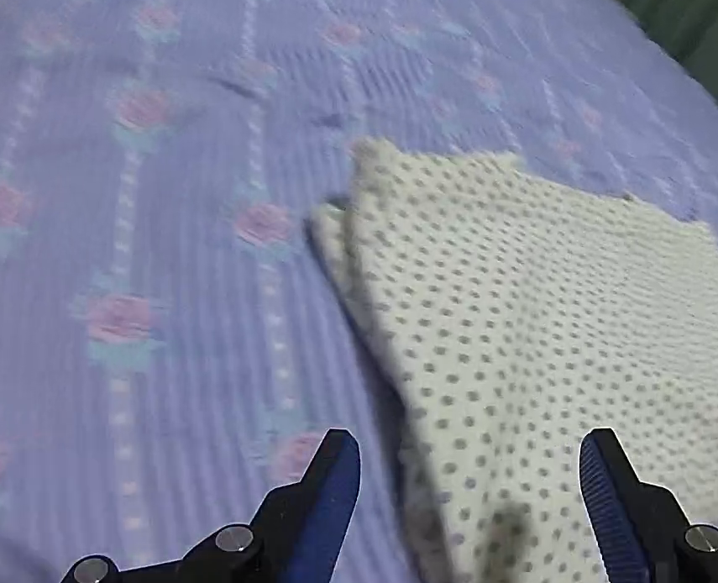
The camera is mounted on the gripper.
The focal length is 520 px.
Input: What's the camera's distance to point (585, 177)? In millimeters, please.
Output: approx. 298 millimeters
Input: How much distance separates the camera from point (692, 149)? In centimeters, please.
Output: approx. 44.4 centimeters
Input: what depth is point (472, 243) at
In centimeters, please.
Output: approx. 20.4 centimeters
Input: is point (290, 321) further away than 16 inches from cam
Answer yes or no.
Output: no
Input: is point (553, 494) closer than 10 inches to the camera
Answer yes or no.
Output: yes
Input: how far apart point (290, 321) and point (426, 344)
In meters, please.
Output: approx. 0.045 meters
